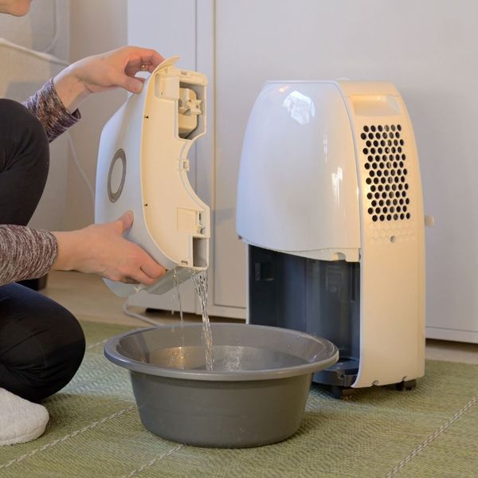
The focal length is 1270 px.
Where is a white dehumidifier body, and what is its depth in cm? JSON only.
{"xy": [337, 225], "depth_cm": 198.0}
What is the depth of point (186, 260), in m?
1.803
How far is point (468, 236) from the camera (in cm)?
229.1
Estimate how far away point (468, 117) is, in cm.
226.5
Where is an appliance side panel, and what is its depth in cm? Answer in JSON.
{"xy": [389, 242], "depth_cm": 200.2}
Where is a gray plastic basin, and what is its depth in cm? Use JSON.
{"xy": [222, 392], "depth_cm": 172.0}
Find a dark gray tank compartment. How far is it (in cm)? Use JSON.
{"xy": [309, 303], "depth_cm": 212.1}
